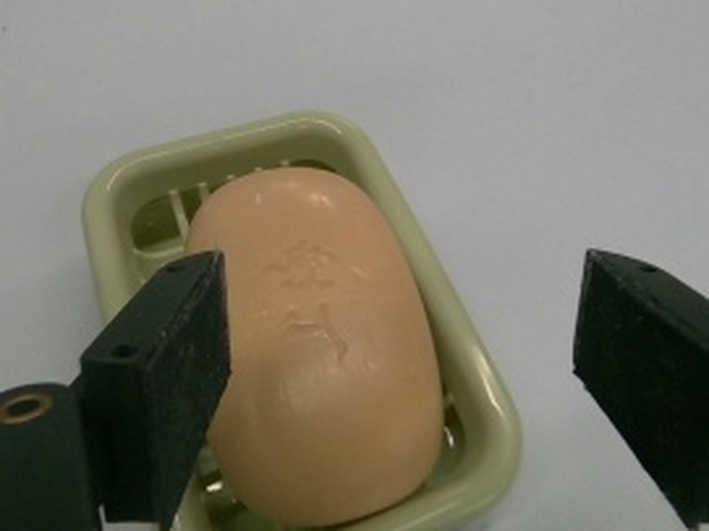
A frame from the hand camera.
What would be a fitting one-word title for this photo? Soap
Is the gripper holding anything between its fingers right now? No, the gripper's fingers are open and nothing is gripped between them.
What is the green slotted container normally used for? It is normally used to hold a bar of soap and let water drain away from it.
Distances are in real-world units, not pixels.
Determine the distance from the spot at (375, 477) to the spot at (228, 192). 7.9 centimetres
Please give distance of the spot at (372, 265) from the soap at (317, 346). 2.5 centimetres
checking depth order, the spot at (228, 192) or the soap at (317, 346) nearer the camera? The soap at (317, 346)
